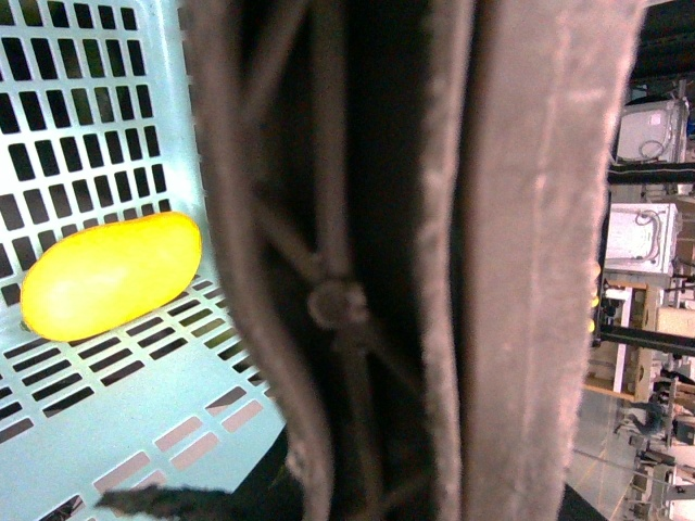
In camera coordinates, the light teal slotted plastic basket seen at (x=158, y=401) has a depth of 23.6 cm.
For the yellow mango seen at (x=110, y=274), the width is 6.1 cm.
In the real scene, the light teal slotted plastic basket seen at (x=158, y=401) and the yellow mango seen at (x=110, y=274) are separated by 8.0 cm, point to point.
